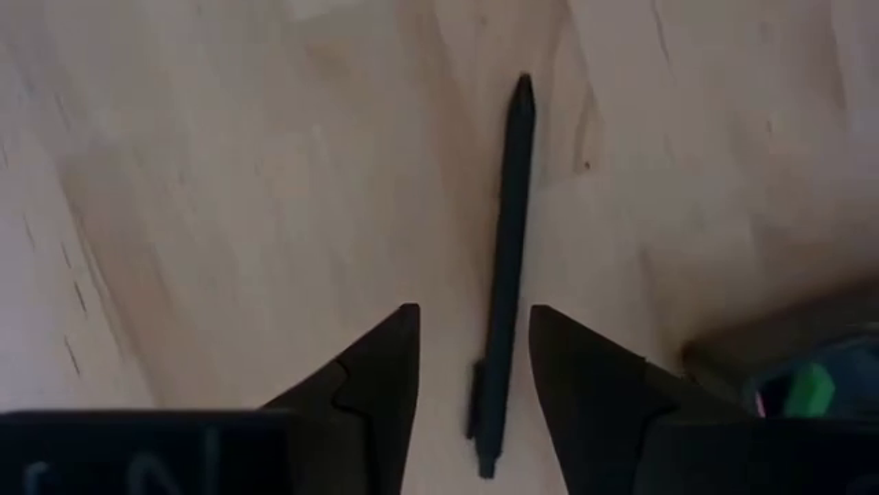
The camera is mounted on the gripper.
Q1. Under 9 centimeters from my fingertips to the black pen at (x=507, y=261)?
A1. Yes.

